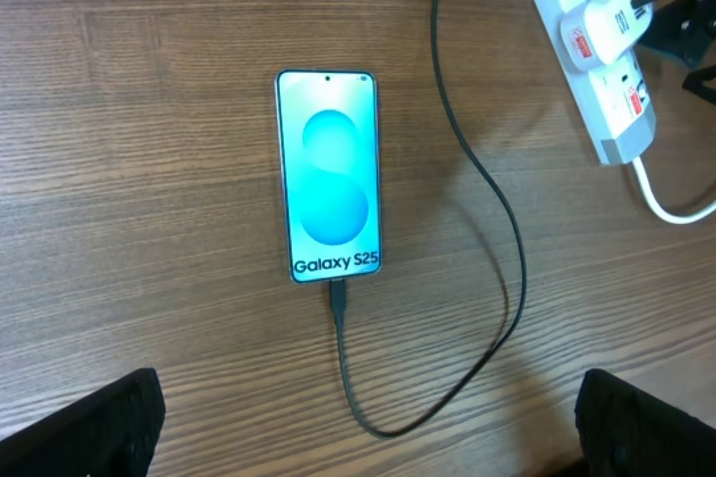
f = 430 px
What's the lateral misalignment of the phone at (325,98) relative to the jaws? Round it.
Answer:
3cm left
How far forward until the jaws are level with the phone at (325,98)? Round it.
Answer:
approximately 23cm
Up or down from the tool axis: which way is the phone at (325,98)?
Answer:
up
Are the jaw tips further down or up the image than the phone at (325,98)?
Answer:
down
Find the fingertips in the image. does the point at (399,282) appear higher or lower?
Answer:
higher
